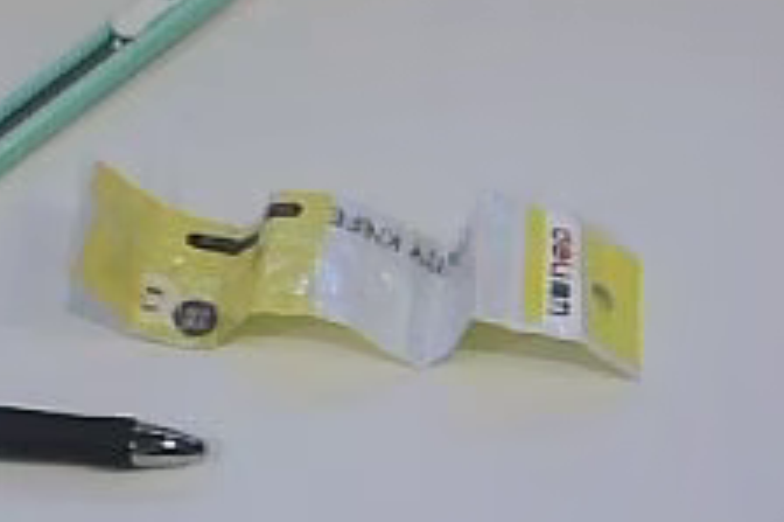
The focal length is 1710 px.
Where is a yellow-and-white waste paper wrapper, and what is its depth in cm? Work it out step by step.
Position in the image: (180, 278)
Opposite edges: (82, 251), (637, 294)
Size in the image = sqrt((637 - 82)^2 + (294 - 251)^2) = 557 px
True size: about 13.1 cm
Depth = focal length * true size / size in the image = 1710 * 13.1 / 557 = 40.2 cm
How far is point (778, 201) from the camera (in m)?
0.424
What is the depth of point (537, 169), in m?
0.434
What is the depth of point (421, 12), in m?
0.471
